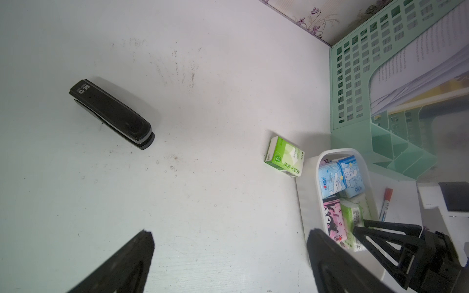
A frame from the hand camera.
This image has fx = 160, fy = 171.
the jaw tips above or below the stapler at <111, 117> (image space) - Below.
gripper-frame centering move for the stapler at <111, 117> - Left 148 mm and up 24 mm.
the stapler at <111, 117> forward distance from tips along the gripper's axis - 135 mm.
